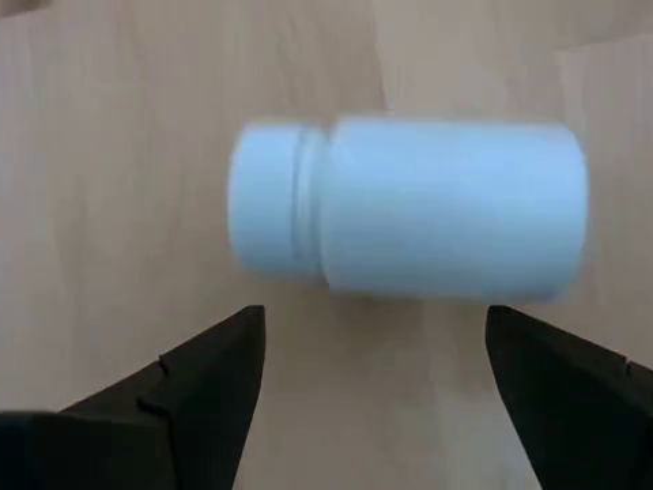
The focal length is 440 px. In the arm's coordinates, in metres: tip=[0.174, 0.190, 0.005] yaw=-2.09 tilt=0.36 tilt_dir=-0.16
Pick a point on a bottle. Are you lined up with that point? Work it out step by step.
Bottle: at (418, 208)
Going straight down, the gripper lands at: (376, 312)
Offset right in the image ≈ 0.009 m
Offset up in the image ≈ 0.027 m
Image right, in the arm's axes = (cos(yaw), sin(yaw)) = (cos(-2.09), sin(-2.09)) = (-0.496, -0.868)
Image up, in the arm's axes = (-sin(yaw), cos(yaw)) = (0.868, -0.496)
Move = offset right * image right + offset up * image up = 0.009 * (-0.496, -0.868) + 0.027 * (0.868, -0.496) = (0.019, -0.021) m
Goal = tip + move = (0.174, 0.190) + (0.019, -0.021) = (0.193, 0.169) m
Length of the move = sqrt(0.019^2 + (-0.021)^2) = 0.028 m
Lined up (within 0.02 m)? 0.028 >= 0.02, so no
